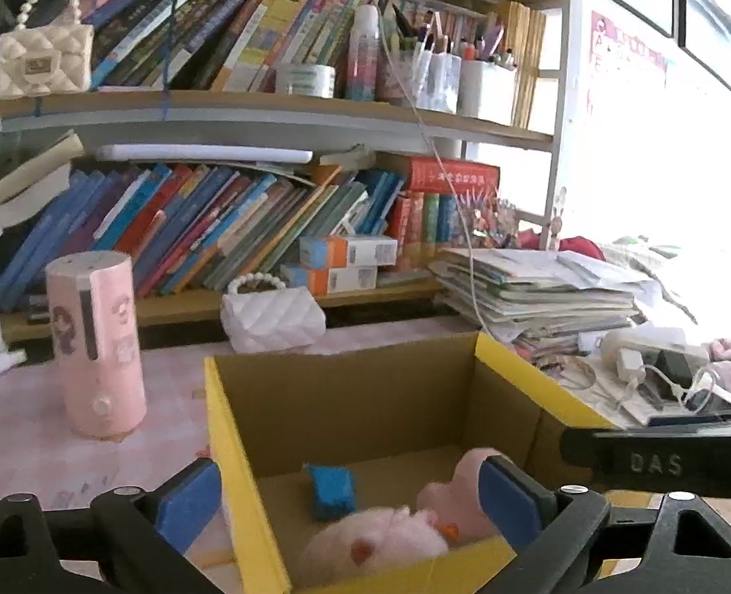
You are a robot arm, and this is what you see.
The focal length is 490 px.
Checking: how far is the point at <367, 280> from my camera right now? Approx. 77.5 cm.
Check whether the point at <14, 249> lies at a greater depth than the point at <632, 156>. No.
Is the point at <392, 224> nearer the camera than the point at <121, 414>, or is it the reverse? The point at <121, 414>.
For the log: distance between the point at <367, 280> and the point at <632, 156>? Approx. 120.2 cm.
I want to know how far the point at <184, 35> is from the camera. Approx. 57.0 cm.
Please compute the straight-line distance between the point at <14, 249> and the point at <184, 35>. Approx. 37.1 cm.
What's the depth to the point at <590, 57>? Approx. 122.4 cm.
